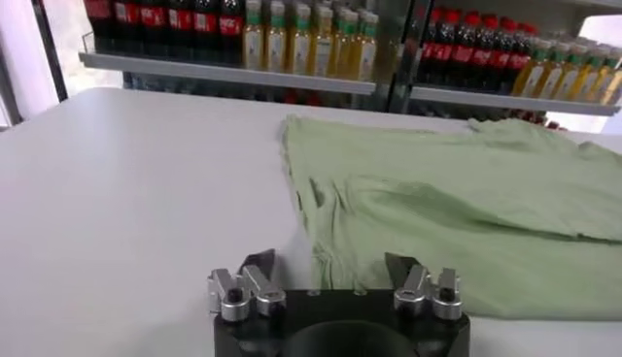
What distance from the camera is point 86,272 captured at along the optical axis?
0.205m

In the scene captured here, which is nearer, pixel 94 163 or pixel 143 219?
pixel 143 219

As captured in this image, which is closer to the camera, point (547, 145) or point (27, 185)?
point (27, 185)

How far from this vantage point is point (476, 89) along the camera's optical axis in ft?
3.700

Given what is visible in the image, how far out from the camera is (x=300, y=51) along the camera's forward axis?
0.986 metres

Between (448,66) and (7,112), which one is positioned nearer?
(448,66)

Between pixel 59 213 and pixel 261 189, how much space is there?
0.531 ft

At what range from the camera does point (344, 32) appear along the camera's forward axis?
99.1cm

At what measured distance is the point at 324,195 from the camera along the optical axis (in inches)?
11.91

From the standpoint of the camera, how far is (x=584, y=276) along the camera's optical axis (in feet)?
0.832

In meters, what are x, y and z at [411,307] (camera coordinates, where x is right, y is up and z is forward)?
(0.052, -0.063, 0.164)

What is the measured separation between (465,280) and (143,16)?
1.023 metres

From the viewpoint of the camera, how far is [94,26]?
89.4 cm

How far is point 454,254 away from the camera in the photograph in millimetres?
270

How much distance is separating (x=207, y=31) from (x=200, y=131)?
668mm

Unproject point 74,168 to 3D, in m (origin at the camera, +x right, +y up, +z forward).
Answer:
(-0.223, 0.015, 0.299)

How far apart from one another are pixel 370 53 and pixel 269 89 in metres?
0.392

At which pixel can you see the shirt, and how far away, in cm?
(457, 205), 30.0 cm
